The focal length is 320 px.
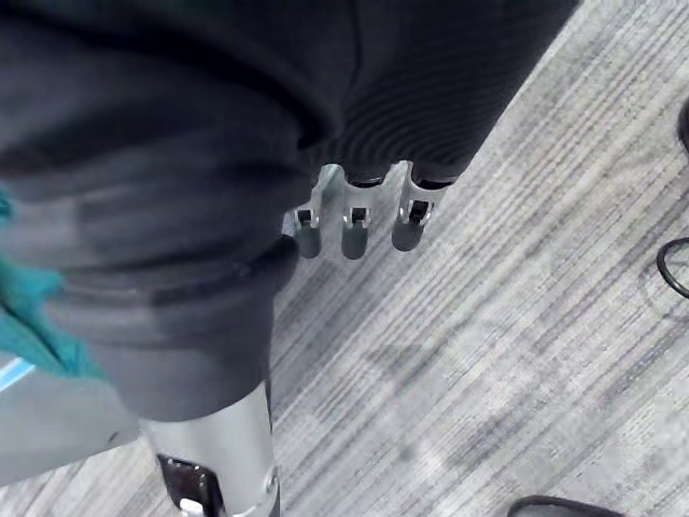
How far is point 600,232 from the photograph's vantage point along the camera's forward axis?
1.080 ft

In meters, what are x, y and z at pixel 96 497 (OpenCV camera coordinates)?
(-0.389, 0.366, 0.528)

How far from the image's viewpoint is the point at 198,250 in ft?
0.169

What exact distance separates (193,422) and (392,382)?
0.351 metres

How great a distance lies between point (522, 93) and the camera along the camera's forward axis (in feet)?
1.187

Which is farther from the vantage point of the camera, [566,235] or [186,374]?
[566,235]

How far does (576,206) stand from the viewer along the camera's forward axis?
0.337 meters

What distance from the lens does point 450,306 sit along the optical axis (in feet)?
1.216

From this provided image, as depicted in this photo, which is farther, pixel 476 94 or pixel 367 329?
pixel 367 329

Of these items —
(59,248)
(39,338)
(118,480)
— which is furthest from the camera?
(118,480)

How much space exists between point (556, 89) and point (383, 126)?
39.2 cm

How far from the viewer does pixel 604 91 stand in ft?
1.101

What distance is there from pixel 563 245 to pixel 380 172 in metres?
0.319

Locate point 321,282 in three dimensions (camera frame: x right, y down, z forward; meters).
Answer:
(-0.018, 0.014, 0.425)

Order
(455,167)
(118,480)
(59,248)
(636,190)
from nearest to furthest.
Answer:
(59,248) < (455,167) < (636,190) < (118,480)

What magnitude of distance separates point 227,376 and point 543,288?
1.207 feet

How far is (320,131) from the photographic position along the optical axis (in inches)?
2.46

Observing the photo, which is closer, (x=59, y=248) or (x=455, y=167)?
(x=59, y=248)

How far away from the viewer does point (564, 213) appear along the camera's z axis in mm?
340

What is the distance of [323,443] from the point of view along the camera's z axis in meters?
0.405

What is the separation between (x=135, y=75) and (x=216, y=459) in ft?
0.223

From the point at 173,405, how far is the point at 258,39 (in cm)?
6.0

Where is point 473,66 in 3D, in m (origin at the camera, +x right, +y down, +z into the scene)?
(0.026, -0.038, 0.060)
